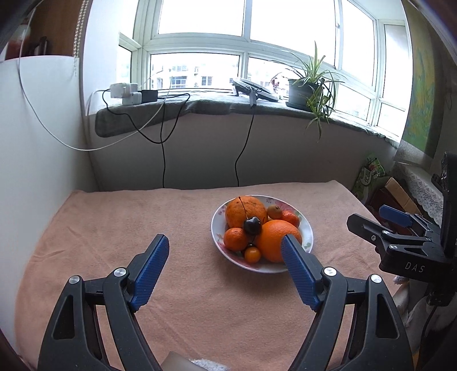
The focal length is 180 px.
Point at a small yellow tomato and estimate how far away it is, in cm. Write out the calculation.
Position in the image: (252, 254)
Edges: (252, 246), (252, 264)
Size in the image = 264 − 246 = 18 px
Actual size ≈ 2.5 cm
Distance = focal length × actual size ÷ size in the image = 180 × 2.5 ÷ 18 = 25.0 cm
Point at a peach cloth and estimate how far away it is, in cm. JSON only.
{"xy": [114, 217], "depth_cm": 31.3}
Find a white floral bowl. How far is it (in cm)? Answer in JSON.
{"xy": [307, 231], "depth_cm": 28.5}
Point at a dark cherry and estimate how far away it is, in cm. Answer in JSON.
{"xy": [252, 225], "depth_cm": 24.1}
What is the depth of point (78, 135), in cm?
37.4
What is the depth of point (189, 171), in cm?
53.8
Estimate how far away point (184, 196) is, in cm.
39.2
